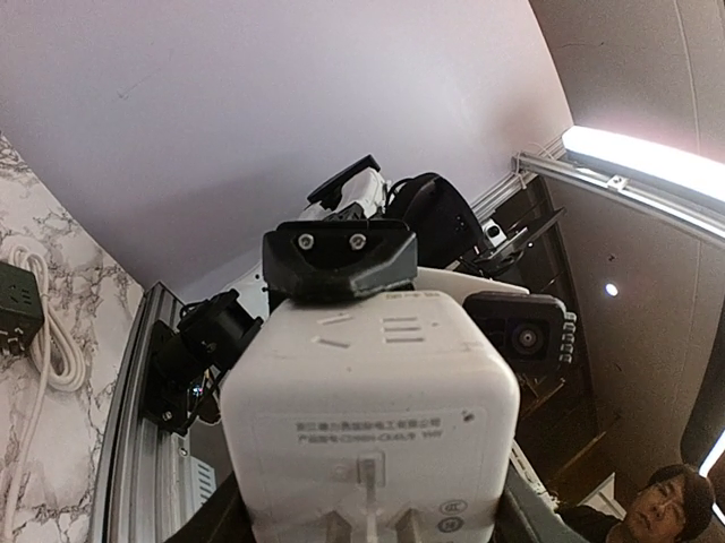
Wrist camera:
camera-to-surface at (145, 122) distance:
496 millimetres
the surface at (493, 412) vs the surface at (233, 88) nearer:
the surface at (493, 412)
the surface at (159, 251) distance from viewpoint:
589 millimetres
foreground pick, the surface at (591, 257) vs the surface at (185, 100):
the surface at (185, 100)
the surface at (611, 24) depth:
1397 millimetres
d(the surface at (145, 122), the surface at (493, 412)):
632 millimetres
